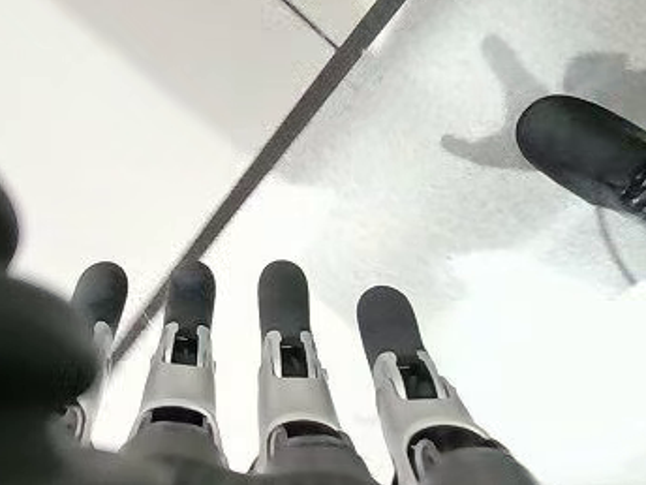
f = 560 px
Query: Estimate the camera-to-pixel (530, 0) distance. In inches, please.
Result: Approximately 20.6 in.
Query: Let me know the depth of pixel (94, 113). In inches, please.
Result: Approximately 12.9 in.
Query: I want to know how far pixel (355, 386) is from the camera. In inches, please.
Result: Approximately 22.4 in.
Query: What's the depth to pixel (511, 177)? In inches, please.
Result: Approximately 20.8 in.
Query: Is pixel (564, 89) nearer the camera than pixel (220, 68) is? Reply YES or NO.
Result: NO.
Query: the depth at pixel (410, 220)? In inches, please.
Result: Approximately 21.7 in.
